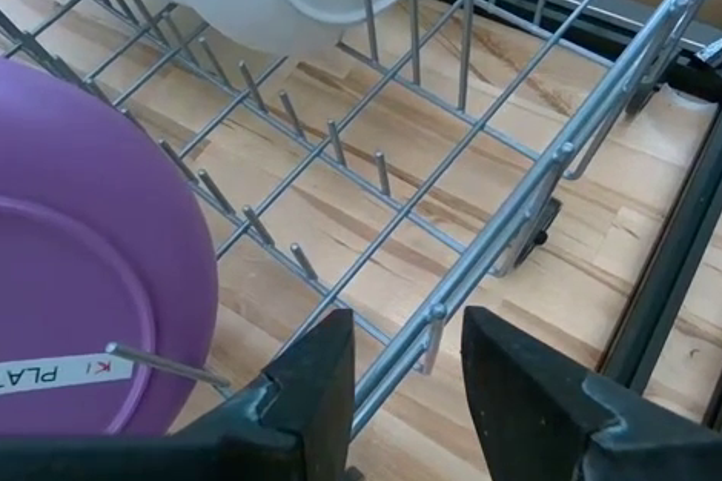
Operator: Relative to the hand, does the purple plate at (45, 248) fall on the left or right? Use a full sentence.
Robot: To reach the purple plate at (45, 248), the hand has to go left.
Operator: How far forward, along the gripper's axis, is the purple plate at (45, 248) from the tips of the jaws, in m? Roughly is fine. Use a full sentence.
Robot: Counting only the direction the gripper points, the purple plate at (45, 248) is ahead of the jaw tips by 0.05 m.
